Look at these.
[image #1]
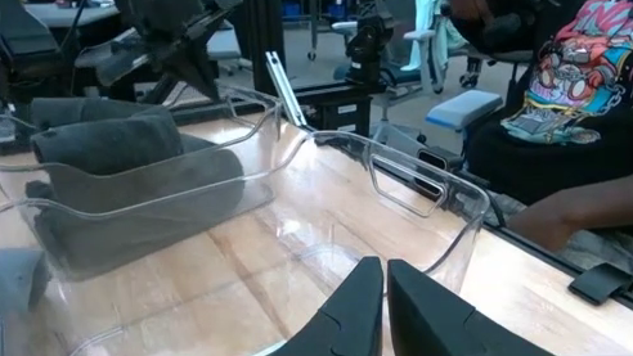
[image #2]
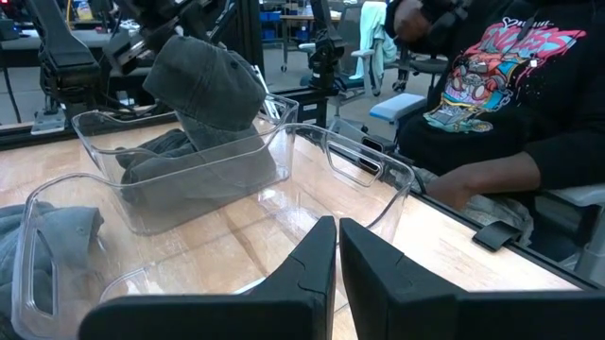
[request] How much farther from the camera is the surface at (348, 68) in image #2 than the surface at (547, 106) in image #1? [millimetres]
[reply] 2118mm
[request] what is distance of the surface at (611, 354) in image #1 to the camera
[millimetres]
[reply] 276mm
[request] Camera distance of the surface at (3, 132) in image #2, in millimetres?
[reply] 586mm
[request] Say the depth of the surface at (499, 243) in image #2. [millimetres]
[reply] 340mm
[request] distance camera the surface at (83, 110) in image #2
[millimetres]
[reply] 626mm
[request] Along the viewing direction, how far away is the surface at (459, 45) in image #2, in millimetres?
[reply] 746mm
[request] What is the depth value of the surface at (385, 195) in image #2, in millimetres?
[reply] 429mm
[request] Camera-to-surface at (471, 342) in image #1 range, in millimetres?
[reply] 60mm
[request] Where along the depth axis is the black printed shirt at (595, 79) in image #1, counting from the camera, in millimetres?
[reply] 639mm
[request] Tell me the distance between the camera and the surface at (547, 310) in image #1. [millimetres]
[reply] 317mm
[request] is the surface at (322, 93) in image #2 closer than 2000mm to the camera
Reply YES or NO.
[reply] YES
